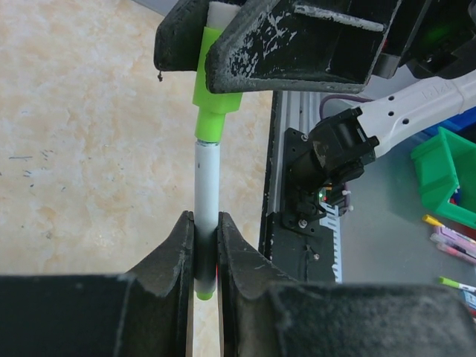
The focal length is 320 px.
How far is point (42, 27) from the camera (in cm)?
47.7
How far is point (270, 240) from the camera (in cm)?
47.1
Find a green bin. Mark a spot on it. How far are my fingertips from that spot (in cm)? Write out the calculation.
Where the fingertips would meet: at (206, 220), depth ≈ 14.9 cm
Green bin: at (448, 158), depth ≈ 62.4 cm
Forward = object depth − fingertip depth = 62.4 − 14.9 = 47.5 cm
Right of the fingertips ≈ 47.3 cm
Down from the fingertips ≈ -5.9 cm
Straight-line distance = √(forward² + right² + down²) = √(47.5² + 47.3² + (-5.9)²) = 67.3 cm
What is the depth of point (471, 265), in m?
0.633
